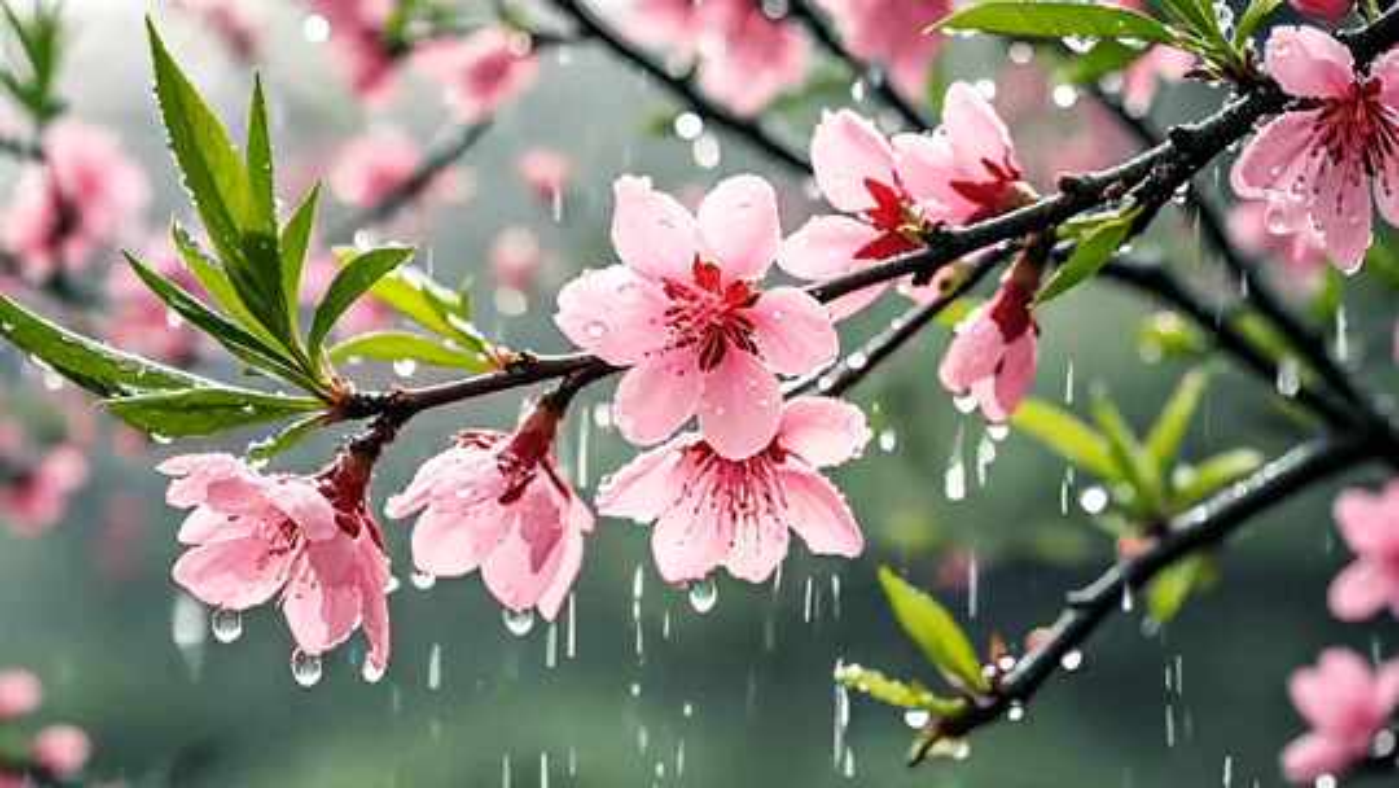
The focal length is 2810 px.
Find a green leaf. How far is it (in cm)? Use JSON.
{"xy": [205, 410], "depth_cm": 34.8}
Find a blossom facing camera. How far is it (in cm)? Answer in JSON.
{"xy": [698, 317], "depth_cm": 36.8}
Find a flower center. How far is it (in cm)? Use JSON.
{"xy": [708, 314], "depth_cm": 36.8}
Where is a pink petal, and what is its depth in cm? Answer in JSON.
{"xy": [612, 314], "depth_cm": 35.9}
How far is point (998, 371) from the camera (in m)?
0.401
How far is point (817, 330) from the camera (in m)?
0.351
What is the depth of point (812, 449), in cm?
37.7
